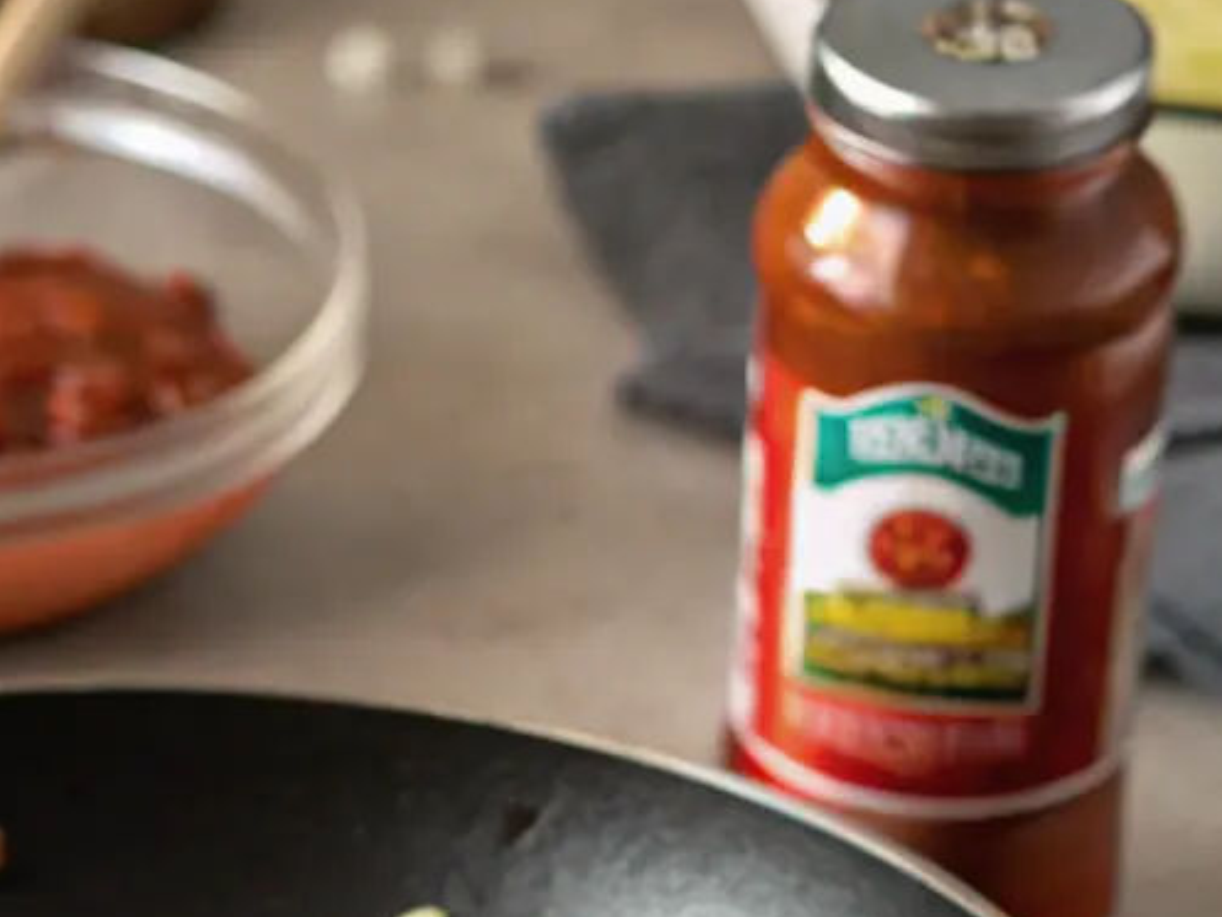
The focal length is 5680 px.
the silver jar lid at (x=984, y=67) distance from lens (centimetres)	85.5
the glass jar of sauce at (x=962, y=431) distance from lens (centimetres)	87.6
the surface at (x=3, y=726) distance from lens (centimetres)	92.6
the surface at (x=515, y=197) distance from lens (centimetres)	117.3
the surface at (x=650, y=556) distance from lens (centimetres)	105.5
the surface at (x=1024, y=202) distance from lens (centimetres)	86.3
